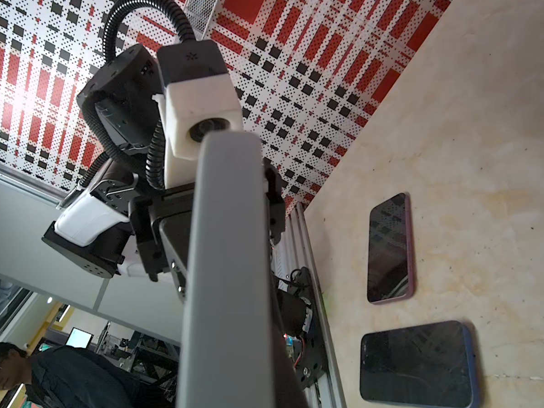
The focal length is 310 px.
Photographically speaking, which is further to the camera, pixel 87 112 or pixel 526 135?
pixel 526 135

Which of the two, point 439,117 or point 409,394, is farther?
point 439,117

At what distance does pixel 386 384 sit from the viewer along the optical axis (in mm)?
381

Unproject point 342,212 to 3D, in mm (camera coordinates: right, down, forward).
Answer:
(132, 12, 616)

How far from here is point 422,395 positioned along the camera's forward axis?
337mm

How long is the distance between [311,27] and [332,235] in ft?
1.307

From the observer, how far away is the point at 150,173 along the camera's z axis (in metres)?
0.208

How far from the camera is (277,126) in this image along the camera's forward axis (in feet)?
2.366

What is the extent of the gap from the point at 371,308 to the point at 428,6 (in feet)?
1.817

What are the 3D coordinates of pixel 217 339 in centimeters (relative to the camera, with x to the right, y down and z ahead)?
(-1.2, 2.7, 6.8)

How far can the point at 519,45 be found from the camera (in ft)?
1.293

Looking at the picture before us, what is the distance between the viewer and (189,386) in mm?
66

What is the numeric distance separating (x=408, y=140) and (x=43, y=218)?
0.923 m

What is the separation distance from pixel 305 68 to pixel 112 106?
1.755 feet

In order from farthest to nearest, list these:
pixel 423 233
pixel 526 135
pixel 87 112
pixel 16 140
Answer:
1. pixel 16 140
2. pixel 423 233
3. pixel 526 135
4. pixel 87 112

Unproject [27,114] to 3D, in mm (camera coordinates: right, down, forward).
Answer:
(-596, -204, 668)

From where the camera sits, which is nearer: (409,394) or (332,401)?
(409,394)

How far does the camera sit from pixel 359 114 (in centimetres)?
71.8

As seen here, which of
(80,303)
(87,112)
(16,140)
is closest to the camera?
(87,112)

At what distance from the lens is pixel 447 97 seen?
0.474 metres

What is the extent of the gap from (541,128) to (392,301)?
0.785 ft

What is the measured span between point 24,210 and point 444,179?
98.7 cm

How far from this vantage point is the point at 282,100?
2.268 feet
